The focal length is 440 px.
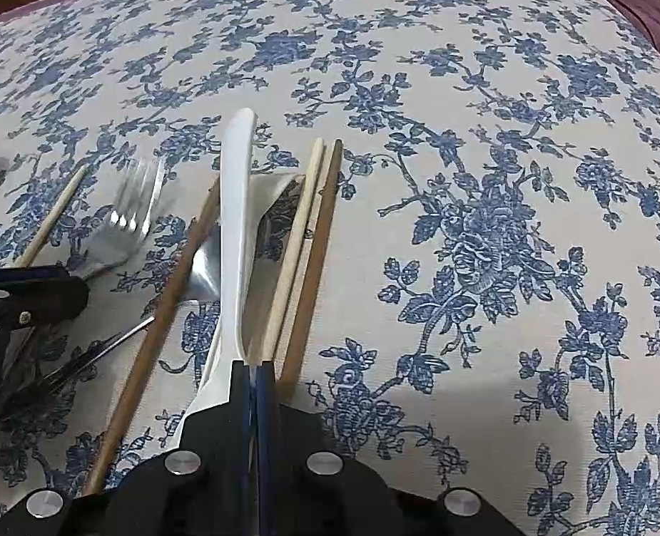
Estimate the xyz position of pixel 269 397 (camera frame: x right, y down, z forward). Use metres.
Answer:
(-0.014, 0.032, 0.104)

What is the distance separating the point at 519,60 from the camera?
0.902 ft

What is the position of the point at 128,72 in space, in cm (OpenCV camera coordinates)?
(-15.5, -15.9, 29.9)

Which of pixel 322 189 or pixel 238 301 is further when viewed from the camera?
pixel 322 189

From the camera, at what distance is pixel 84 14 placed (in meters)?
0.430

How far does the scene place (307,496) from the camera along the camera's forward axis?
2.91 inches

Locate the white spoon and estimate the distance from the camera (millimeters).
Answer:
[235, 229], 143 millimeters

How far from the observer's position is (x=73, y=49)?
35.8 cm

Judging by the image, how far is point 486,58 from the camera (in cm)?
27.6

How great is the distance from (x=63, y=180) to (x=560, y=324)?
0.880ft

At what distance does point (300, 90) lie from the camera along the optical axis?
256 millimetres

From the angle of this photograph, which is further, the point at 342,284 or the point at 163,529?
the point at 342,284

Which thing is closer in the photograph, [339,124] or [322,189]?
[322,189]

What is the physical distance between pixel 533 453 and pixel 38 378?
0.192 meters

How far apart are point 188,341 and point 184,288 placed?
0.082 ft

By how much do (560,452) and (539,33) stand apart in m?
0.331

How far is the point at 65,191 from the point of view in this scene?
0.210m

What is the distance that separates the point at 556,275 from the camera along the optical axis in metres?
0.169
